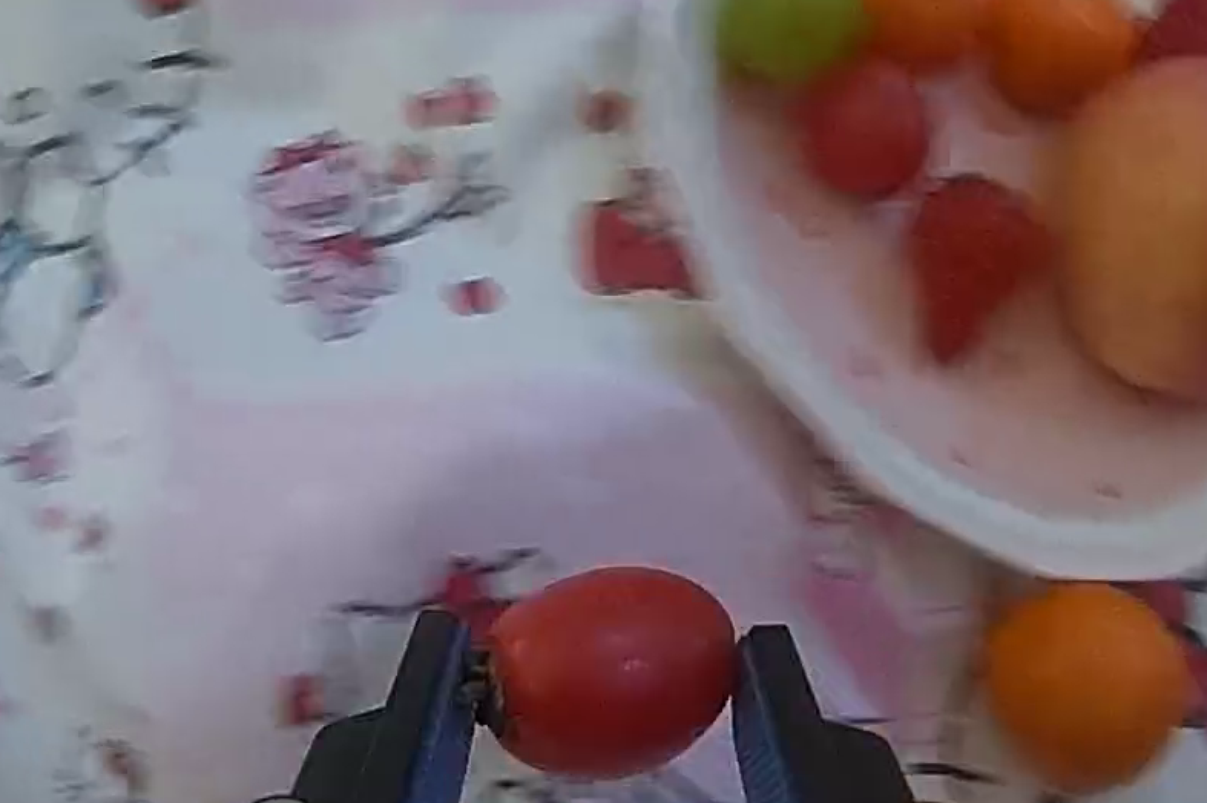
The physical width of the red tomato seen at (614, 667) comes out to 0.030 m.
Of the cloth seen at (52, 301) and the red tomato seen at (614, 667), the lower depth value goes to the red tomato.
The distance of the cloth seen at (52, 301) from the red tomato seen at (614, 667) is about 0.136 m.
